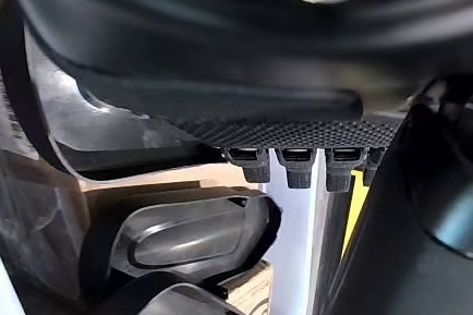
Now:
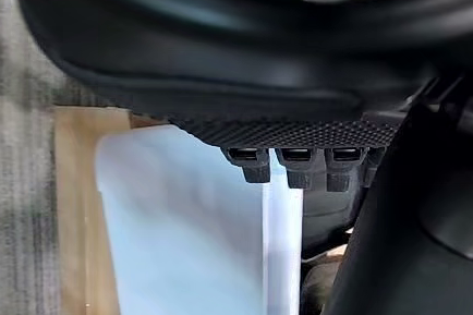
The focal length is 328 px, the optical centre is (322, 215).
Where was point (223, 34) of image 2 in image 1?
on the gripper
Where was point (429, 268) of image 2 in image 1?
on the gripper
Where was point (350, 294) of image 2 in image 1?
on the gripper
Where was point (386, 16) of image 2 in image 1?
on the gripper
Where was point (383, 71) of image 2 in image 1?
on the gripper
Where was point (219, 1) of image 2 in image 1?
on the gripper
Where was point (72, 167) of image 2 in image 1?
out of view
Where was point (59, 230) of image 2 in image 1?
out of view
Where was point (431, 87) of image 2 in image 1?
on the gripper
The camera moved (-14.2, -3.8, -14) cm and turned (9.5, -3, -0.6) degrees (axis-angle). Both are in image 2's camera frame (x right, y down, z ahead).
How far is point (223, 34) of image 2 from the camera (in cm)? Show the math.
Match in image 1: it moves with the camera, so can't triangulate
Estimated depth ≈ 4.9 cm
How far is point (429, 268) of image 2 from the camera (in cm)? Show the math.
Match in image 1: it moves with the camera, so can't triangulate
Estimated depth ≈ 6.1 cm
